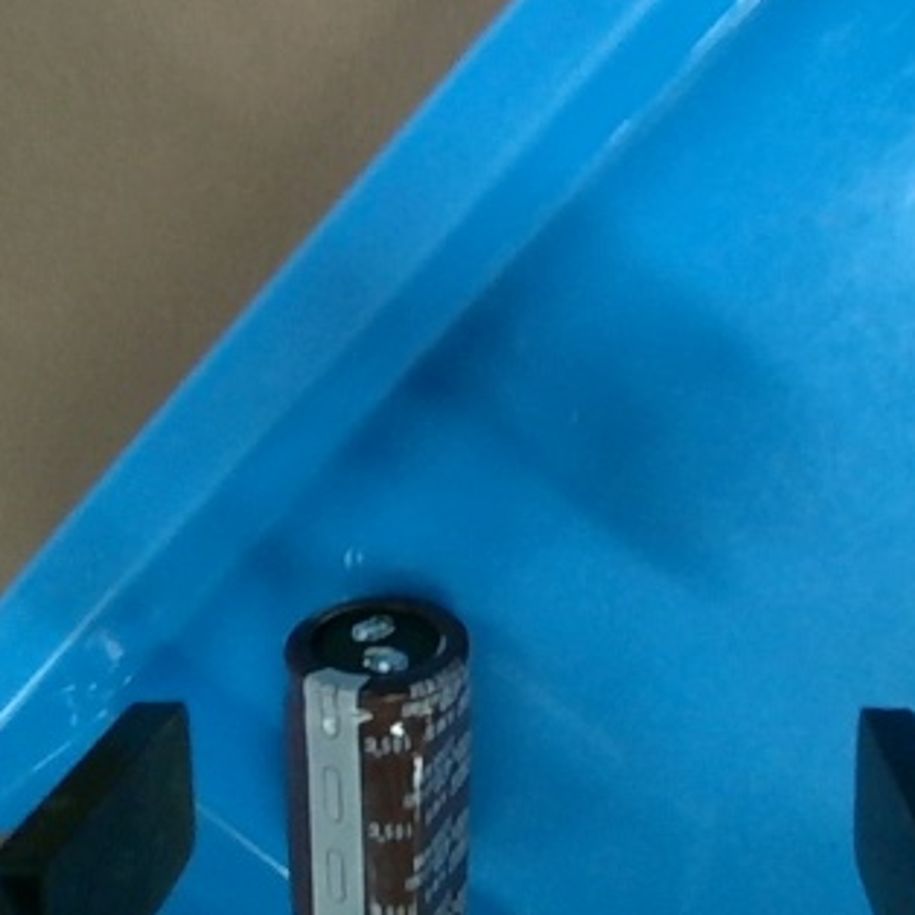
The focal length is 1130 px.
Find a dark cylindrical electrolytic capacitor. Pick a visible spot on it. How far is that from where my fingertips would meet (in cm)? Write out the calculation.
Where the fingertips would meet: pixel (524, 768), depth ~ 16.4 cm
Dark cylindrical electrolytic capacitor: pixel (383, 794), depth ~ 17.9 cm
Forward = object depth - fingertip depth = 17.9 - 16.4 = 1.5 cm
Right of the fingertips ~ -2.3 cm
Down from the fingertips ~ 1.0 cm
Straight-line distance = sqrt(forward**2 + right**2 + down**2) = sqrt(1.5**2 + (-2.3)**2 + 1.0**2) = 2.9 cm
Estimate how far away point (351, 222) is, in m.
0.152
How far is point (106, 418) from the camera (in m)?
0.196
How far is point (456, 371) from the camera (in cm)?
18.6
